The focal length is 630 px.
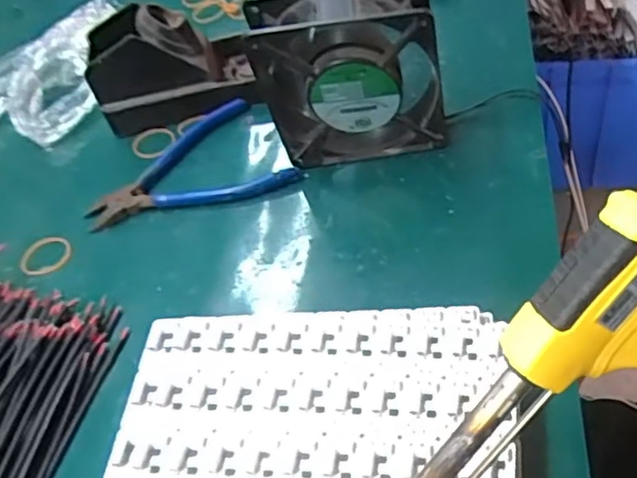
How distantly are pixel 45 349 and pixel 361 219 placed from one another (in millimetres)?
213

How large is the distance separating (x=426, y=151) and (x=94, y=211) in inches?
9.91

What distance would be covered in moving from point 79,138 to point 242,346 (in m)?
0.309

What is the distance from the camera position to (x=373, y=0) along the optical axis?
0.422 m

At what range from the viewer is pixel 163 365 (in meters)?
0.385

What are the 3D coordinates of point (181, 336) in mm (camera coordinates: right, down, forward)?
(-76, 58, 392)

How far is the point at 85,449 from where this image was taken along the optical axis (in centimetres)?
39.9

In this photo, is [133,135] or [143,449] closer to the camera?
[143,449]

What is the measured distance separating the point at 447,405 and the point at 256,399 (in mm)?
103

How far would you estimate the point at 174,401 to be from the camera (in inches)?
14.26

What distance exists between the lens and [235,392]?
35.5cm

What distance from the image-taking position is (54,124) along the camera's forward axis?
1.950 feet

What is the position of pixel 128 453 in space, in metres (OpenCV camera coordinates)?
(-0.096, 0.114, 0.354)

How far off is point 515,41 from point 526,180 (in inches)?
6.56

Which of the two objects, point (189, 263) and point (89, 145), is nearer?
point (189, 263)

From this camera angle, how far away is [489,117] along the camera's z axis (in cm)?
49.3

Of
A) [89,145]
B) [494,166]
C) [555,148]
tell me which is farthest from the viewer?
[89,145]

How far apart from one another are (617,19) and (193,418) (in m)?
1.361

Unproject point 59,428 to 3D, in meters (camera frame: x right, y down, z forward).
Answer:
(-0.146, 0.113, 0.406)

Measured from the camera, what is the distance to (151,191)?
0.523 meters

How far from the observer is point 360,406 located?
32.8cm

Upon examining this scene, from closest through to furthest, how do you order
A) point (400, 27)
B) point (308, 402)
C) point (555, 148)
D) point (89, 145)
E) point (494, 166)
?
1. point (308, 402)
2. point (400, 27)
3. point (494, 166)
4. point (555, 148)
5. point (89, 145)
